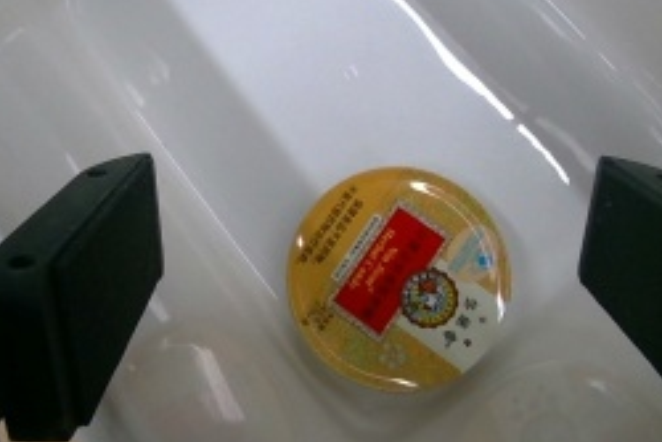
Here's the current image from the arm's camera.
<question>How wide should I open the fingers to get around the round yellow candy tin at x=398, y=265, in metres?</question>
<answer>0.070</answer>
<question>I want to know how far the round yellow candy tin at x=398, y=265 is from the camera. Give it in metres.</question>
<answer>0.185</answer>
